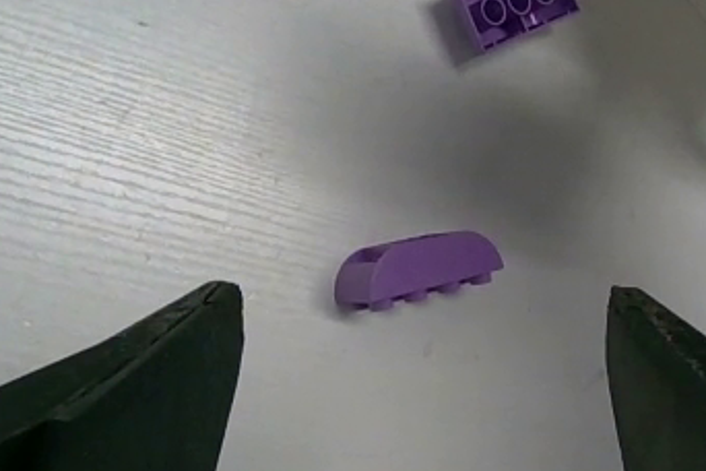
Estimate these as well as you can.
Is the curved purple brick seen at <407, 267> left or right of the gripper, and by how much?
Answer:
1.1 cm left.
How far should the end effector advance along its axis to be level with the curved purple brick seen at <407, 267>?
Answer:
10.0 cm.
